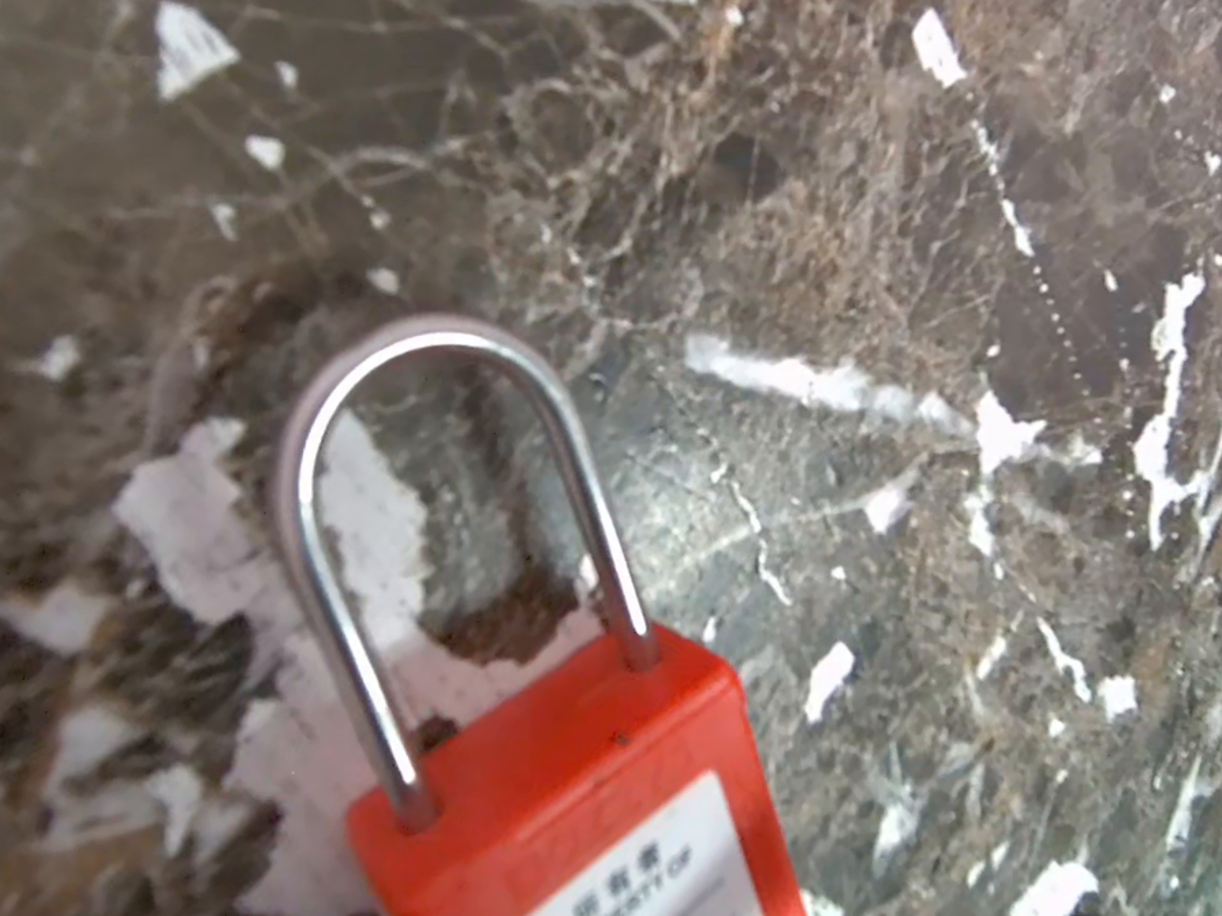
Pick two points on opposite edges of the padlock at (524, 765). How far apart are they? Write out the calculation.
Real size ≈ 4.0 cm
Edges: (355, 851), (726, 664)
Size in pixels = √((726 − 355)² + (851 − 664)²) = 415 px
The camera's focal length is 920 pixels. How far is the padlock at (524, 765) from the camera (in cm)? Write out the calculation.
Distance = focal length × real size ÷ size in pixels = 920 × 4.0 ÷ 415 = 8.9 cm
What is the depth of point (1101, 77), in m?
0.155
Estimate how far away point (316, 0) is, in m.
0.084
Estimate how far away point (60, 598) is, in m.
0.078
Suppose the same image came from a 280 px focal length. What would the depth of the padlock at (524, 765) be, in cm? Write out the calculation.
Distance = focal length × real size ÷ size in pixels = 280 × 4.0 ÷ 415 = 2.7 cm
